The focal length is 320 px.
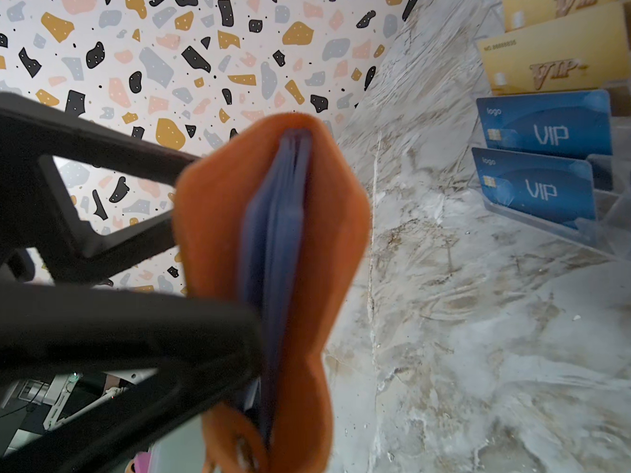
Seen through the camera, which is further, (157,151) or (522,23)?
(522,23)

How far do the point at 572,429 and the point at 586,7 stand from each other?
0.678 feet

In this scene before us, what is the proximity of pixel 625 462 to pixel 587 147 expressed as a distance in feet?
0.48

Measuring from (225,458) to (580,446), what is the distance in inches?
7.85

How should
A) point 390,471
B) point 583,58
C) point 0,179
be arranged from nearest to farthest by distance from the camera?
point 0,179 → point 583,58 → point 390,471

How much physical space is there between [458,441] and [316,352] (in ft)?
0.68

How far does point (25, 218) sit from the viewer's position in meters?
0.09

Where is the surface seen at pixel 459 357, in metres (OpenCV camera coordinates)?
(0.104, 0.085, 0.254)

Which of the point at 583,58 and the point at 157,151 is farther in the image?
the point at 583,58

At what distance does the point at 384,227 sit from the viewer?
0.40 metres

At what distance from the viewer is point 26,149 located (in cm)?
8.1

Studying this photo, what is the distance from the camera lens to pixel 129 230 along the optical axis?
0.11 m

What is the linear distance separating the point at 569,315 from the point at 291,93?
1.971 feet

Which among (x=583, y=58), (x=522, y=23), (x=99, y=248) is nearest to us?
(x=99, y=248)

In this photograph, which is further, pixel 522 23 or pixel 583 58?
pixel 522 23

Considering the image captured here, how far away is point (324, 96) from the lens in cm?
69.5

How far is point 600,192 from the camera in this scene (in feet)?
0.65

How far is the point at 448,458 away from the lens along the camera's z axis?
226mm

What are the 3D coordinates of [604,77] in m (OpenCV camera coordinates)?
(0.145, -0.076, 0.188)

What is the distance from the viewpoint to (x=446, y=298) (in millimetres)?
287

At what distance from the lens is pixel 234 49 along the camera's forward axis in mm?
623

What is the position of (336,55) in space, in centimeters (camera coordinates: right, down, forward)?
(3.8, -35.0, 67.8)

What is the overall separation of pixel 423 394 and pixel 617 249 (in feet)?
0.49
